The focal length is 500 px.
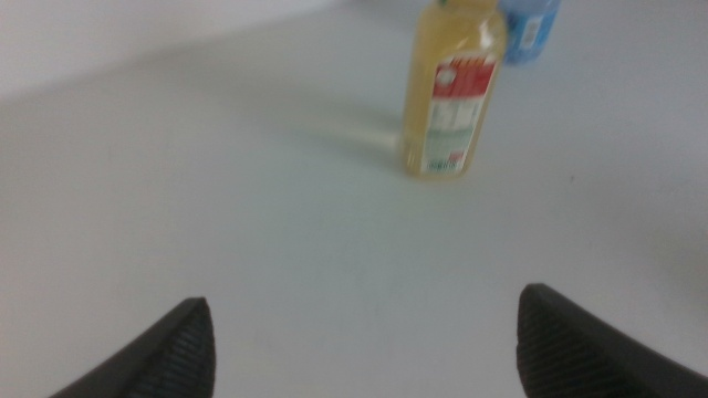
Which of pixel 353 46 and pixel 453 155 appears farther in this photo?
pixel 353 46

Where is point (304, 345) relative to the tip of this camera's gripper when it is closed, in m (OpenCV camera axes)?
(-0.041, 0.070, 0.222)

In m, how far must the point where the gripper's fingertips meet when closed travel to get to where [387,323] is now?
0.241

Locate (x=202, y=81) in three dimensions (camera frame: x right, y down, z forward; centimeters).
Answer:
(-16.3, -12.5, 52.3)

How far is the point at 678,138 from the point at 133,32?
0.551 metres

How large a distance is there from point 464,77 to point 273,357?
0.230m

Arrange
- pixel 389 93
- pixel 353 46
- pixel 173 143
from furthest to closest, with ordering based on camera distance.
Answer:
pixel 353 46
pixel 389 93
pixel 173 143

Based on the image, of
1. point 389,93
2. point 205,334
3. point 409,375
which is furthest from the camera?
point 389,93

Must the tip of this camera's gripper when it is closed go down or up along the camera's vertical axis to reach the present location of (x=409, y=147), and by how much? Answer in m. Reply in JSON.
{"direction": "up", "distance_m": 0.074}

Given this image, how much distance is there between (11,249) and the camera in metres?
0.388

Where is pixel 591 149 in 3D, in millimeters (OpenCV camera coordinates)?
(214, -47, 465)

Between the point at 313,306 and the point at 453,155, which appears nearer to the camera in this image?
the point at 313,306

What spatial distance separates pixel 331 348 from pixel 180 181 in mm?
203

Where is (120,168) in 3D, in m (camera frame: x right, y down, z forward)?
(-0.211, -0.029, 0.444)

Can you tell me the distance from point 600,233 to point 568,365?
0.346 metres

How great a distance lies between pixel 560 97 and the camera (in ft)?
1.682

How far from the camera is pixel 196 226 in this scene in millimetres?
405

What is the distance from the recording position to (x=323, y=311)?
0.357 m

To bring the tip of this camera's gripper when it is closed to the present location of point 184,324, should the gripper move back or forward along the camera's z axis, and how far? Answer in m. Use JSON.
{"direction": "back", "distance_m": 0.020}

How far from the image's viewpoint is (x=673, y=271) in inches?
15.05

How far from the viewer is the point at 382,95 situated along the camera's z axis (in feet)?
1.683

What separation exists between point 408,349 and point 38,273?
279 mm

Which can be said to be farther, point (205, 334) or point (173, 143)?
point (173, 143)

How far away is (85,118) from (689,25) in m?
0.682

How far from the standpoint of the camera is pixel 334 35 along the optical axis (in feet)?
1.899

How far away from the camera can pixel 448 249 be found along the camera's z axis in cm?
39.3

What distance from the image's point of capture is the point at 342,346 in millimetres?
341
